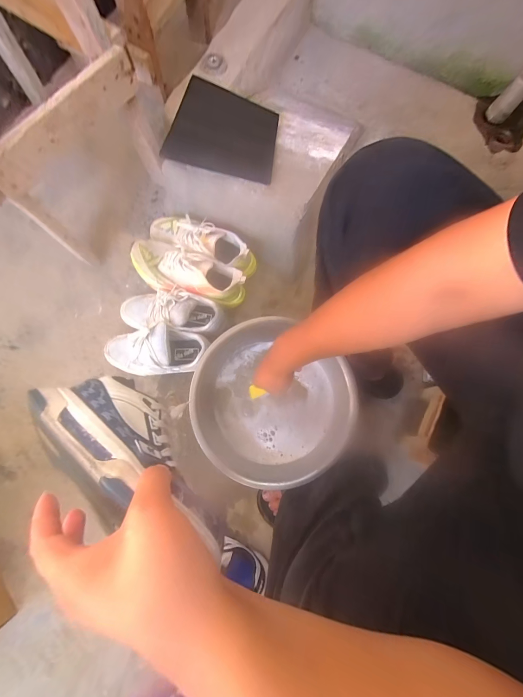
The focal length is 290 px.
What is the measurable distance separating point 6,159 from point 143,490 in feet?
2.08

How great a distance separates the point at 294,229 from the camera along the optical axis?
27.32 inches

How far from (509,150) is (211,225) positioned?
1144 millimetres

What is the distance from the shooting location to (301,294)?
83.4cm

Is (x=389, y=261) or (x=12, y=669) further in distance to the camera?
(x=12, y=669)

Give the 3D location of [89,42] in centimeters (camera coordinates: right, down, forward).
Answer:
(-32.4, -57.6, 55.2)

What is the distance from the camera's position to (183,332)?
0.69 metres

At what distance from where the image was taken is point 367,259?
0.44 meters

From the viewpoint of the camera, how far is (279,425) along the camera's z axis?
706 mm

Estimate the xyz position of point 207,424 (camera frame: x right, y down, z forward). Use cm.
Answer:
(-12.1, 17.2, 66.4)

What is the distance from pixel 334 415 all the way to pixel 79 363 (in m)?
0.65

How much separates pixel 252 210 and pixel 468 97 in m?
1.05

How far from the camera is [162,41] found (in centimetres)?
95.9

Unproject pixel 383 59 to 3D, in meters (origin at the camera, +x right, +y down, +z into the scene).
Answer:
(0.475, -1.127, 1.143)

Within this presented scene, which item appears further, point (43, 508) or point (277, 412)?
point (277, 412)

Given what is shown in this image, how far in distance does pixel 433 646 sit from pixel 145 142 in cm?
99.2

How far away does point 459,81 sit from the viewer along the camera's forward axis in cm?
119.4

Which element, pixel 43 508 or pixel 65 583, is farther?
pixel 43 508

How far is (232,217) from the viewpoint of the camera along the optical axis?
745 millimetres

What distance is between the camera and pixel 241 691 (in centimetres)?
14.4

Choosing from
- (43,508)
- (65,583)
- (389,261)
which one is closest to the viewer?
(65,583)

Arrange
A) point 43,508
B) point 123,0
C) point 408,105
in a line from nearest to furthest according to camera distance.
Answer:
point 43,508 < point 123,0 < point 408,105

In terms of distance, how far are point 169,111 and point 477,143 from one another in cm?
108.0
